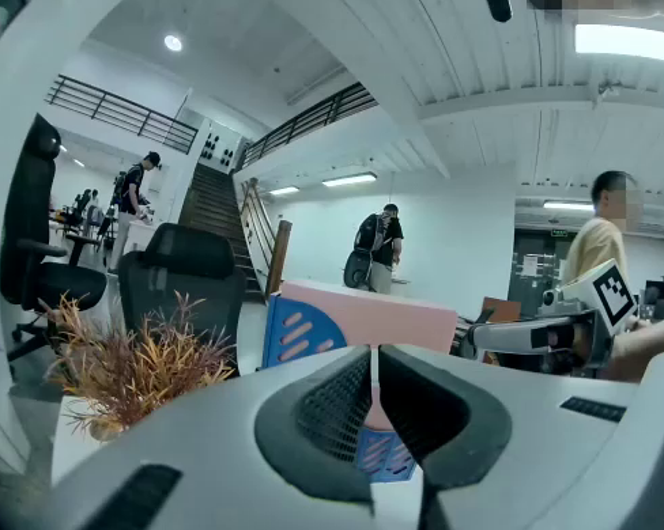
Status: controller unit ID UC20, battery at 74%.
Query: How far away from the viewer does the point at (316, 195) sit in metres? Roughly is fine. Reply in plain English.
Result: Roughly 4.6 meters.
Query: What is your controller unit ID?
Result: The controller unit ID is UC20.
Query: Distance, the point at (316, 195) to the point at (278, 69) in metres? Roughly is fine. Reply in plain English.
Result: 4.2 meters
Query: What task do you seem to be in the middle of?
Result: I seem to be gripping or handling a pink and blue holder-like object on a table.
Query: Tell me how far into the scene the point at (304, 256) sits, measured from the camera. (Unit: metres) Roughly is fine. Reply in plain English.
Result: Close to 4.5 meters.
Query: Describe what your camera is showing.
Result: A dark-padded gripper is in front of a pink and blue object, with a reddish-brown plant, black office chairs, a staircase and several people in a bright white workspace behind it.
